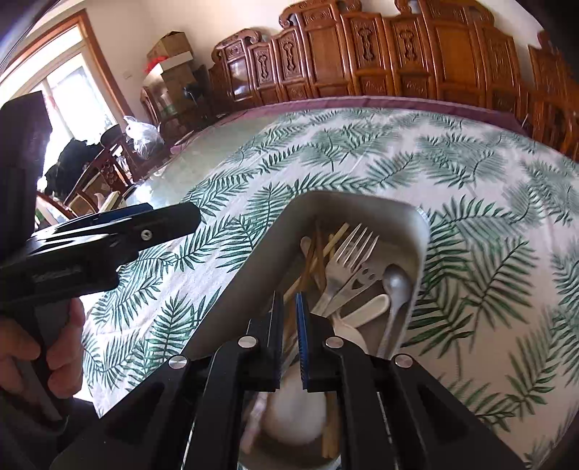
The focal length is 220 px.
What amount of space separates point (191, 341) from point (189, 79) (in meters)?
2.044

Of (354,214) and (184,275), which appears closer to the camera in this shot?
(354,214)

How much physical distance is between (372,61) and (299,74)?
1.505 feet

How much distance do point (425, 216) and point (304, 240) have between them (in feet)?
0.391

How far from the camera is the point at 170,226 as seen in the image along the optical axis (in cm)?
10.6

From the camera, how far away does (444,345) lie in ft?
0.410

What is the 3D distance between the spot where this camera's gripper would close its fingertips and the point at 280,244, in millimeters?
78

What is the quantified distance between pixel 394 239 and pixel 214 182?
0.355 meters

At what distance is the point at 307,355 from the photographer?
75 millimetres

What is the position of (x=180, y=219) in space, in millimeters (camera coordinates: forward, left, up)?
(111, 59, 13)

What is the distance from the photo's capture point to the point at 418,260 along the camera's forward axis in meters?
0.171

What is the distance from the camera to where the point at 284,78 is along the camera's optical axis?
1.122m

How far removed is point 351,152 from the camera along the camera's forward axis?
1.095 feet

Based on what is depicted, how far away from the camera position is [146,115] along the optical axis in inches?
58.12

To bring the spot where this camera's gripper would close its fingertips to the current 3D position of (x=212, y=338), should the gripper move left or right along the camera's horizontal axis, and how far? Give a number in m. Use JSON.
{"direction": "left", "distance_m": 0.057}

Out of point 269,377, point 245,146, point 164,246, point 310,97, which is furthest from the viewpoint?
point 310,97

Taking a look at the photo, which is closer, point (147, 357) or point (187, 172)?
point (147, 357)

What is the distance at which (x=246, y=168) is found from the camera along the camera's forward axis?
1.336 feet

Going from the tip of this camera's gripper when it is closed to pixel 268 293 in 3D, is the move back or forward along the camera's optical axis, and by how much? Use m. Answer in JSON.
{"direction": "forward", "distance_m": 0.068}

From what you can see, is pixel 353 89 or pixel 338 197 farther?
pixel 353 89

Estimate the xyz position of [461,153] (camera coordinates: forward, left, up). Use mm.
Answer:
(257, -281, 147)

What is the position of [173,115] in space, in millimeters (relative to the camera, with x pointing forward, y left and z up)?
(1363, 893, 1005)

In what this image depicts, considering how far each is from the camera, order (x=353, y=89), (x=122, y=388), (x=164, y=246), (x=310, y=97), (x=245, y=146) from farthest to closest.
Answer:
(x=310, y=97), (x=353, y=89), (x=245, y=146), (x=164, y=246), (x=122, y=388)

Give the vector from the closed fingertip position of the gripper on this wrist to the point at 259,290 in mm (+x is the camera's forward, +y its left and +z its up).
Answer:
(55, 25, -2)

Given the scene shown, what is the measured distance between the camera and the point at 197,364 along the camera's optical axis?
0.228ft

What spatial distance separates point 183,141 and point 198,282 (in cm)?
141.0

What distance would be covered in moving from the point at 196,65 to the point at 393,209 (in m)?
2.142
